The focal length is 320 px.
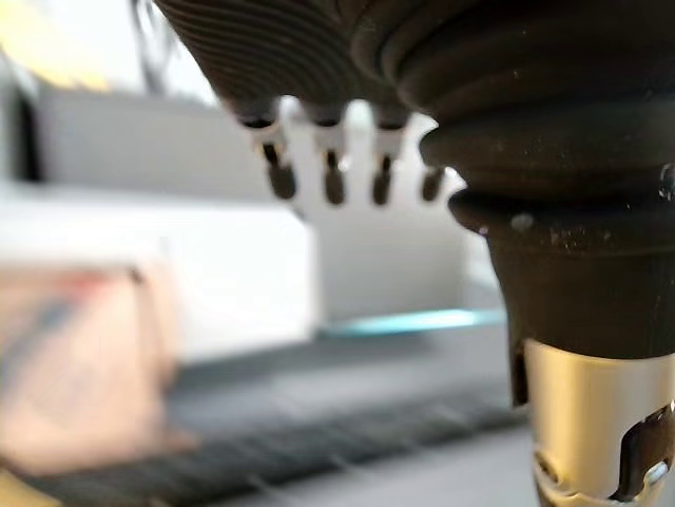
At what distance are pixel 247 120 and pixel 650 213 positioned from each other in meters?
0.11

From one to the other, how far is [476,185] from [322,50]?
2.03 inches

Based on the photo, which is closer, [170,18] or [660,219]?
[660,219]

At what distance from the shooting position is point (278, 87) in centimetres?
9.0

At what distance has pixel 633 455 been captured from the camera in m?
0.06

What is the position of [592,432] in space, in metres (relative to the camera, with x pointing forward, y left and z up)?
(0.061, -0.047, -0.033)

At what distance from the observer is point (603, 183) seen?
0.05 meters

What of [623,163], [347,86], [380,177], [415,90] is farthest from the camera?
[380,177]

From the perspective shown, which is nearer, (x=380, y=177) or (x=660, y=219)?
(x=660, y=219)

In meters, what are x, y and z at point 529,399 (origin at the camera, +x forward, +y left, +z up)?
(0.070, -0.040, -0.030)

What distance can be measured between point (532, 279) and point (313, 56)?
0.238 ft

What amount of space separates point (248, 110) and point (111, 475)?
7.81 inches

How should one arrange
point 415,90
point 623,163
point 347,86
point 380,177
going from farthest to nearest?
point 380,177 > point 347,86 > point 415,90 > point 623,163

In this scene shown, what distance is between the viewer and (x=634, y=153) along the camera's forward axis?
44 millimetres

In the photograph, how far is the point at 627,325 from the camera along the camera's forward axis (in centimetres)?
5.2

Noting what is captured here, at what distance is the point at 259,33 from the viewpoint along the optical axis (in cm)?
7.2

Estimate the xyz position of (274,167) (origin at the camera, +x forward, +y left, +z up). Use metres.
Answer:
(0.144, 0.033, 0.043)

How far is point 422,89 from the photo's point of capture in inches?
2.55

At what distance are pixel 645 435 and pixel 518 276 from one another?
37 millimetres

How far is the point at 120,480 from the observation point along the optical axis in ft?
0.56

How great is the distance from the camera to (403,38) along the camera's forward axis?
0.06m

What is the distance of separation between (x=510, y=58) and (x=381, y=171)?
112mm
